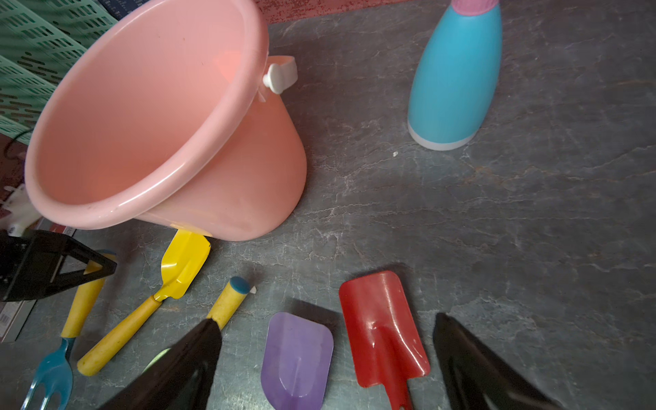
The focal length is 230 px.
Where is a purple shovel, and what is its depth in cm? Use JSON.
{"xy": [299, 340], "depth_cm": 24.1}
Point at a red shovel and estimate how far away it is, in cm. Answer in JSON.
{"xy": [390, 359], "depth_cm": 22.0}
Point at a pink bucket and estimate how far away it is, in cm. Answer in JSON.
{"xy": [167, 141], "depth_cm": 27.7}
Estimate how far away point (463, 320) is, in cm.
22.0
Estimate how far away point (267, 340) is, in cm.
24.2
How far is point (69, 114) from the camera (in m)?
0.214
